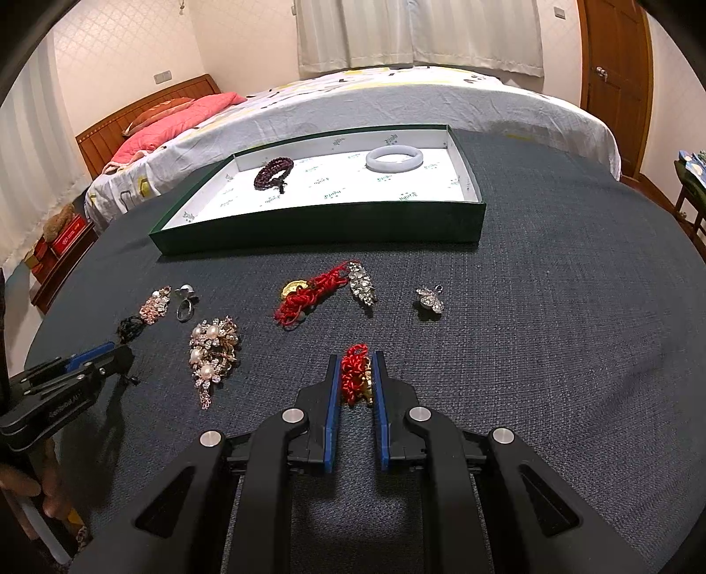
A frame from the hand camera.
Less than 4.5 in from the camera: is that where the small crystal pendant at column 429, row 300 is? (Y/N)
N
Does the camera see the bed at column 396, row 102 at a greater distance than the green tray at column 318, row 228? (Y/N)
Y
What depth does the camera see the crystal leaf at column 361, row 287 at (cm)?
~16.3 cm
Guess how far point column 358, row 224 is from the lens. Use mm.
~188 mm
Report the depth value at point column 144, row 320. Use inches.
~7.3 in
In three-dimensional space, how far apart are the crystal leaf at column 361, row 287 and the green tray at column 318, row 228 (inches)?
~2.5 in
